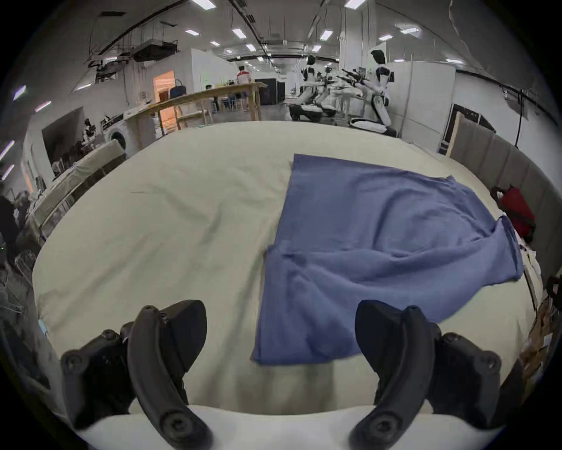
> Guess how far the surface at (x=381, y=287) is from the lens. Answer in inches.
5.5
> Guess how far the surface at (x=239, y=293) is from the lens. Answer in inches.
5.6
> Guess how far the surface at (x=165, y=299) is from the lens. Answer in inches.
5.2
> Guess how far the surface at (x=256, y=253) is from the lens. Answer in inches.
6.9
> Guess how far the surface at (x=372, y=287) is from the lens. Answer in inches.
5.5
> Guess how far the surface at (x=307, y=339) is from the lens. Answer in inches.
4.3
